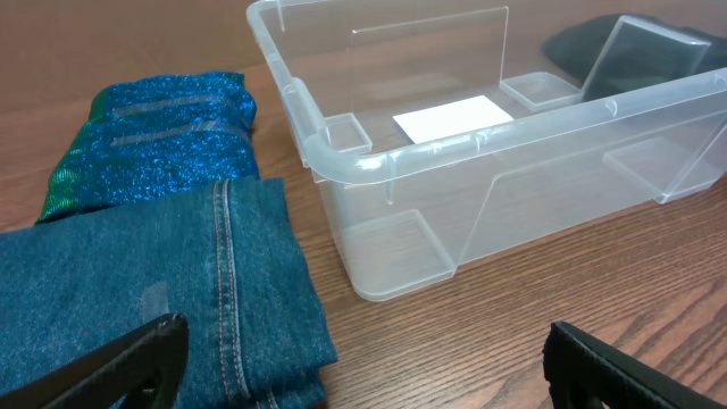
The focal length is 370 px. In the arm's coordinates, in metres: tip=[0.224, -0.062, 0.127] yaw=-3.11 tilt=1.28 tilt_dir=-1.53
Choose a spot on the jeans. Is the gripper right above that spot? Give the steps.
Jeans: pixel (149, 289)
Where the gripper would land: below the image
Gap right in the image ~ -0.122 m
Gap up in the image ~ 0.072 m
Image right, in the arm's axes = (cos(yaw), sin(yaw)) = (cos(-3.11), sin(-3.11)) = (-1.000, -0.032)
Image up, in the arm's axes = (-sin(yaw), cos(yaw)) = (0.032, -1.000)
Move = gap right * image right + gap up * image up = -0.122 * (-1.000, -0.032) + 0.072 * (0.032, -1.000) = (0.124, -0.068) m
Target = tip + move = (0.224, -0.062) + (0.124, -0.068) = (0.348, -0.130) m
Length of the move = sqrt(0.124**2 + (-0.068)**2) = 0.141 m
Lined up (within 0.02 m)? 0.141 >= 0.02, so no
